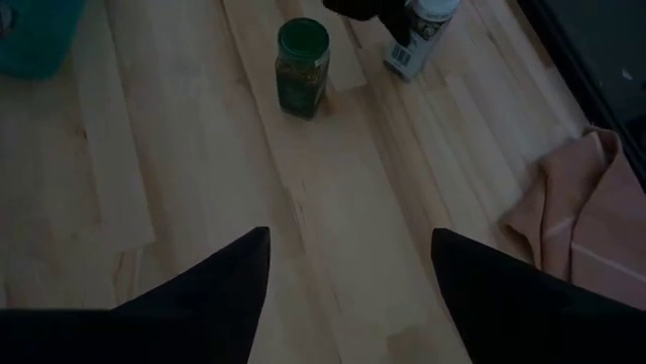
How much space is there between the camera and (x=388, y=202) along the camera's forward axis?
362 millimetres

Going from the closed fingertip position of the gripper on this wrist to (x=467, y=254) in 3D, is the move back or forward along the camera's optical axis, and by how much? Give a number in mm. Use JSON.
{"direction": "back", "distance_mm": 25}

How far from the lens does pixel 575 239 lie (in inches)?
13.71

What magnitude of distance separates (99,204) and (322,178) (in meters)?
0.234

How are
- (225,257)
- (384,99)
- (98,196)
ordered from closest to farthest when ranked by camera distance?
1. (225,257)
2. (98,196)
3. (384,99)

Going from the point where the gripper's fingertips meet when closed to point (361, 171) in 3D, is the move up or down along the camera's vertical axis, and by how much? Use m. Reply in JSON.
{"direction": "up", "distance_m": 0.033}

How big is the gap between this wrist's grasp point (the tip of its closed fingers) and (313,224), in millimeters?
242

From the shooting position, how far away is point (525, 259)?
14.01 inches

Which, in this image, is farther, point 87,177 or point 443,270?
point 87,177

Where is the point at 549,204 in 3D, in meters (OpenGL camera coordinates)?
(0.245, -0.022, -0.356)

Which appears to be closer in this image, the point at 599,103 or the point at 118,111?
the point at 118,111

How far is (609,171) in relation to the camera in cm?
35.6

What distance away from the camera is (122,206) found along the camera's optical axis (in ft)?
1.107

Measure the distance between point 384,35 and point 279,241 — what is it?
29.1 cm

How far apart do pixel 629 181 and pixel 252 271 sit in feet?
1.470

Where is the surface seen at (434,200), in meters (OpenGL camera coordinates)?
(0.121, -0.018, -0.367)

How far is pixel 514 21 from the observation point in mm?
447

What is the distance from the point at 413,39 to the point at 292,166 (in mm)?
186

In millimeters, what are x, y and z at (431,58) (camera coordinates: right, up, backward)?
(135, 161, -419)

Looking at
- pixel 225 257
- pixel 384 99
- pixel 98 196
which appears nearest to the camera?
pixel 225 257

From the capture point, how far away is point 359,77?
1.320 ft

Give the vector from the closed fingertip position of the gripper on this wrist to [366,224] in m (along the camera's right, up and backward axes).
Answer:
(0.034, -0.025, -0.244)

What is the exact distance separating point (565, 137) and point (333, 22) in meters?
0.325

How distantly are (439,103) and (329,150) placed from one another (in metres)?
0.151

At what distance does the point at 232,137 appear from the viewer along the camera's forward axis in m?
0.368

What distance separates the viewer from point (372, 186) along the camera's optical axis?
0.366 metres

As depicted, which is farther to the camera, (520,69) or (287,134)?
(520,69)
